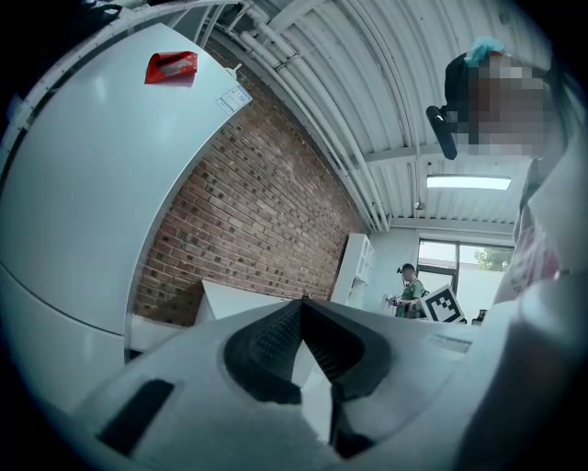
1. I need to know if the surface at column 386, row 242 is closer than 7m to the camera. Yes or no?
yes
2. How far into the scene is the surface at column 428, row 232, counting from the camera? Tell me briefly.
About 2.43m from the camera.
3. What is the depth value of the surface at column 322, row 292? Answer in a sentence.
It's 1.91m away.
